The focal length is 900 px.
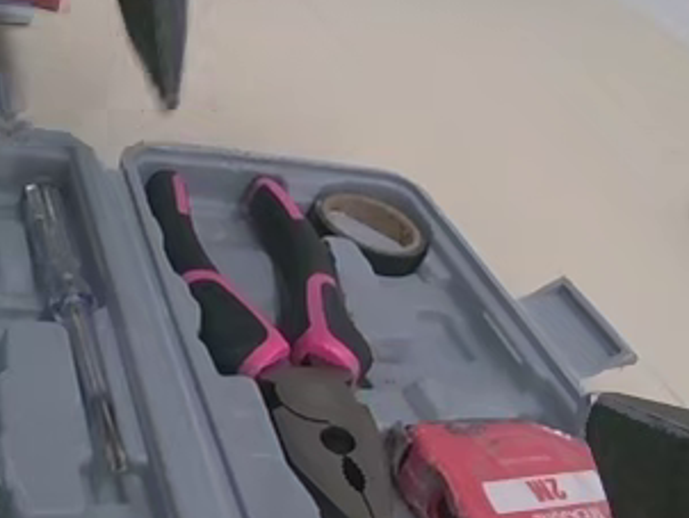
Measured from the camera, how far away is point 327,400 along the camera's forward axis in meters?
0.227

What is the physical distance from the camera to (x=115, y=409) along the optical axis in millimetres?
197

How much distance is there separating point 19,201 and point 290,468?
12.1 cm

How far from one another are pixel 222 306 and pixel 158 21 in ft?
0.245

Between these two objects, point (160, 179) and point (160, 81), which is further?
point (160, 179)

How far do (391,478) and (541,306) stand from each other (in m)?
0.104

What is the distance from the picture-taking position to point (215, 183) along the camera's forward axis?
0.308 m

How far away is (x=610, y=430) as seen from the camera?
101 mm

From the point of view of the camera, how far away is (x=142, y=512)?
0.578 feet

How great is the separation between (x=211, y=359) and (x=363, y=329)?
5.2cm

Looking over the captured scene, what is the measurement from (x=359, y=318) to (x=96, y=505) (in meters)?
0.108

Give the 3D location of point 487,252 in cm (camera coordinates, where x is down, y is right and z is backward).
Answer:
(-0.2, 5.5, -36.9)

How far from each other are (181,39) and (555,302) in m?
0.155

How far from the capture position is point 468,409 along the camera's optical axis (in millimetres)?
255

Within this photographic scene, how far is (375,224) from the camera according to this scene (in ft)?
1.073

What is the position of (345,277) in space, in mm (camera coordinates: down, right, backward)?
(6, 0, -282)

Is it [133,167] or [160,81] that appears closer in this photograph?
[160,81]

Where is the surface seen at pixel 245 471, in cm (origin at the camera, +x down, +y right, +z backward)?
(4.6, -2.2, -19.4)

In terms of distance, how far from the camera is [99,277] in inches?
9.37

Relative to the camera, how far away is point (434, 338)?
279mm

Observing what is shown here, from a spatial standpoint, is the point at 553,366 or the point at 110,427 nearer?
the point at 110,427
